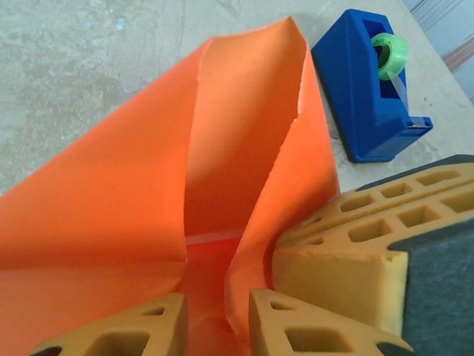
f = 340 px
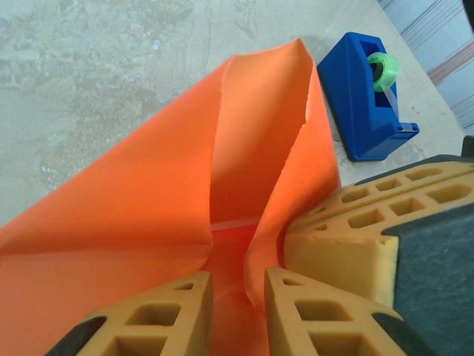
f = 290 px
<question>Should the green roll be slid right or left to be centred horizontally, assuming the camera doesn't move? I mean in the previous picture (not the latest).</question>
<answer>Left</answer>
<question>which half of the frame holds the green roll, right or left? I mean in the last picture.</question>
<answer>Right</answer>
